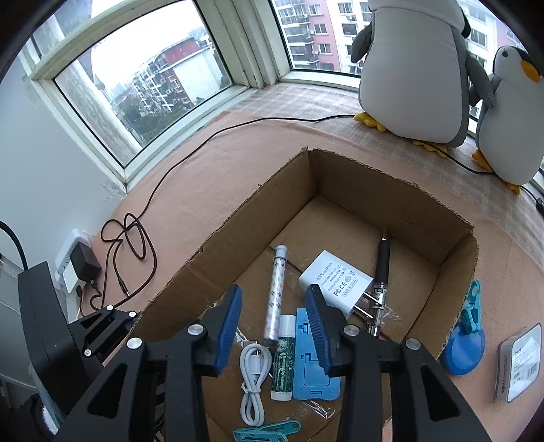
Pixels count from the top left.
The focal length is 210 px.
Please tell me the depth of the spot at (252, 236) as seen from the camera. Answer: approx. 19 cm
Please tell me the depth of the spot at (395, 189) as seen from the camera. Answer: approx. 14 cm
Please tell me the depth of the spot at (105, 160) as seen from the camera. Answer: approx. 31 cm
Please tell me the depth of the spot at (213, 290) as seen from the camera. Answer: approx. 19 cm
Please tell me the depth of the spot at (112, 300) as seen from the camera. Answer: approx. 24 cm
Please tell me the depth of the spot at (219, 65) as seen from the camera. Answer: approx. 39 cm
